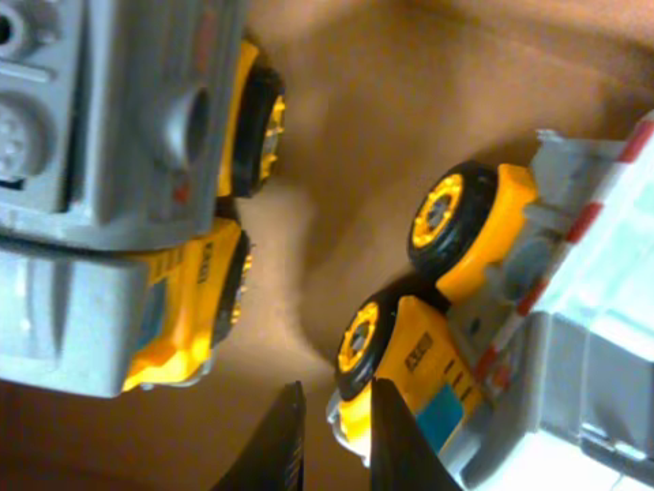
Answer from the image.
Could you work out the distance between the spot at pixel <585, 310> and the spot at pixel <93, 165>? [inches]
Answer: ~3.3 inches
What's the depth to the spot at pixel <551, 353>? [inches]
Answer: ~2.8 inches
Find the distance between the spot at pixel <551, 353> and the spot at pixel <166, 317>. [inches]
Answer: ~2.8 inches
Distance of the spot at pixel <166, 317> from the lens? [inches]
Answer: ~3.6 inches
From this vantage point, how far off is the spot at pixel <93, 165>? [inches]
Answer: ~2.6 inches
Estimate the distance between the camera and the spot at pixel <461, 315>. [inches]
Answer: ~4.0 inches
